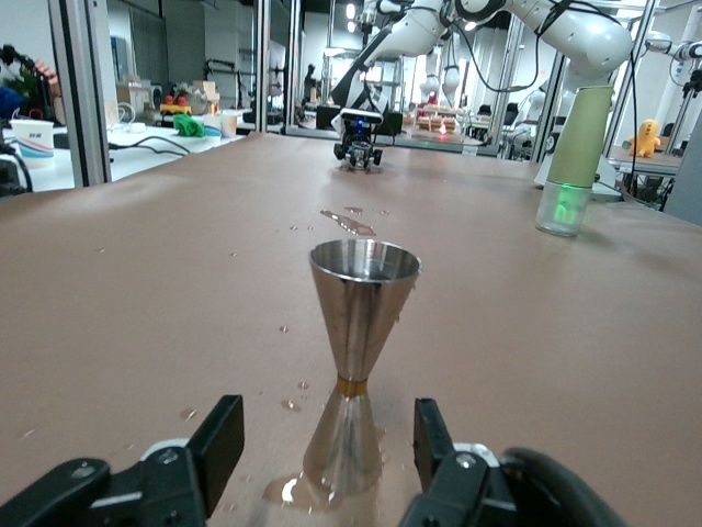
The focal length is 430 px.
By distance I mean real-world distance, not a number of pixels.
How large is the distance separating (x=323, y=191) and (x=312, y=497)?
2.281ft

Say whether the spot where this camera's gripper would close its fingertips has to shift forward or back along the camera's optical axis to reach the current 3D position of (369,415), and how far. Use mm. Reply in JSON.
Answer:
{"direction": "forward", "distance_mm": 54}

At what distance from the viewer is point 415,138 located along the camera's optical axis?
95.99 inches

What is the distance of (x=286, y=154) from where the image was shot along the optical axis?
130.8 centimetres

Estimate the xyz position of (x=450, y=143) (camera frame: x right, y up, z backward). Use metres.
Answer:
(0.547, 0.712, -2.422)

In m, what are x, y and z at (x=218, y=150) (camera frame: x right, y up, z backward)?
(-0.398, 0.344, -1.246)

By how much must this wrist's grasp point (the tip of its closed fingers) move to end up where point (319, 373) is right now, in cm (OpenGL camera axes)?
(-1.4, -1.1, -13.2)

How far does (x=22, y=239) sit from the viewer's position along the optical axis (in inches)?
18.45

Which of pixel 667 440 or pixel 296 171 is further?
pixel 296 171

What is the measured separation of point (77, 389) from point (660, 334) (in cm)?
48.4

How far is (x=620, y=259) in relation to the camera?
61.3 cm

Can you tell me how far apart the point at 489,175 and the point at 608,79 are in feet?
1.270

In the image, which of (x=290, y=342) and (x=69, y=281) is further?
(x=69, y=281)

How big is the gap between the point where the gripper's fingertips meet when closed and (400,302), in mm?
58

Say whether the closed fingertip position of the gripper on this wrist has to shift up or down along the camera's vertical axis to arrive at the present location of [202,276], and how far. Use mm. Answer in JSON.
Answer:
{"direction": "up", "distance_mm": 54}

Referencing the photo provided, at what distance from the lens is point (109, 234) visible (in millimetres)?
509

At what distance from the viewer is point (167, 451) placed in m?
0.113

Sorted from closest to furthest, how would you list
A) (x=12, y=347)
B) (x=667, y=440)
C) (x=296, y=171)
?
(x=667, y=440), (x=12, y=347), (x=296, y=171)

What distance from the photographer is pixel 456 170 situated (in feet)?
4.342

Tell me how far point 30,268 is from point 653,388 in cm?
55.1

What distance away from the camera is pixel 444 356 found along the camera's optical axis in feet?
1.089

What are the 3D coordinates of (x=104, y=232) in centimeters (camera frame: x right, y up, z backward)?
(-30.5, 4.4, -51.6)

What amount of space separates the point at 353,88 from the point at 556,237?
2.402ft

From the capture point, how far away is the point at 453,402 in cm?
28.1

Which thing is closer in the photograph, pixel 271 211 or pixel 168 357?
pixel 168 357

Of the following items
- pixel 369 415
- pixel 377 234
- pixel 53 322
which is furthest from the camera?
pixel 377 234

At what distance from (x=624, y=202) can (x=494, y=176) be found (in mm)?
362
